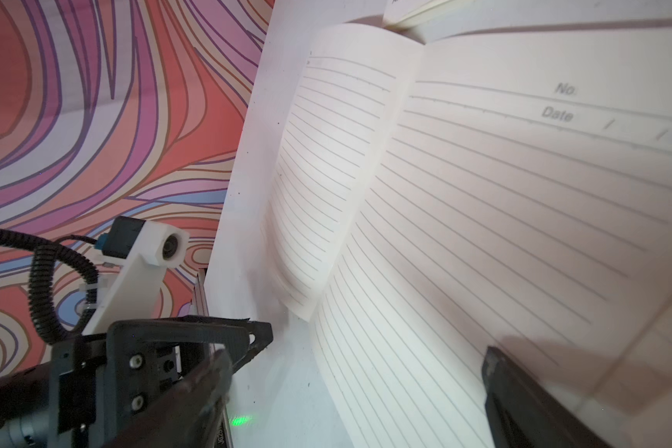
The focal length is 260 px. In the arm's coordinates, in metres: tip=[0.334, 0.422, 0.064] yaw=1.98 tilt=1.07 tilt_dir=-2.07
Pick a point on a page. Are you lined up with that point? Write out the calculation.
Page: pixel (361, 61)
Where the gripper would land if lowered vertically: (434, 349)
Offset right in the picture ≈ -0.042 m
Offset up in the picture ≈ 0.187 m
Picture right, in the arm's axes = (cos(yaw), sin(yaw)) = (cos(1.98), sin(1.98)) = (-0.398, 0.917)
Picture up, in the arm's axes = (-sin(yaw), cos(yaw)) = (-0.917, -0.398)
Move = offset right · picture right + offset up · picture up = -0.042 · (-0.398, 0.917) + 0.187 · (-0.917, -0.398) = (-0.155, -0.113) m
New position = tip + move = (0.334, 0.422) + (-0.155, -0.113) = (0.179, 0.309) m
Length of the move = √((-0.155)² + (-0.113)²) = 0.192 m
Lined up (within 0.02 m)? 0.192 ≥ 0.02, so no
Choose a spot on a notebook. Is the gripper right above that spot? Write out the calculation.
Notebook: pixel (506, 197)
Where the gripper would land if lowered vertically: (434, 349)
Offset right in the picture ≈ 0.042 m
Offset up in the picture ≈ 0.060 m
Picture right, in the arm's axes = (cos(yaw), sin(yaw)) = (cos(1.98), sin(1.98)) = (-0.398, 0.917)
Picture up, in the arm's axes = (-sin(yaw), cos(yaw)) = (-0.917, -0.398)
Move = offset right · picture right + offset up · picture up = 0.042 · (-0.398, 0.917) + 0.060 · (-0.917, -0.398) = (-0.072, 0.015) m
New position = tip + move = (0.334, 0.422) + (-0.072, 0.015) = (0.262, 0.437) m
Length of the move = √((-0.072)² + 0.015²) = 0.074 m
Lined up (within 0.02 m)? 0.074 ≥ 0.02, so no
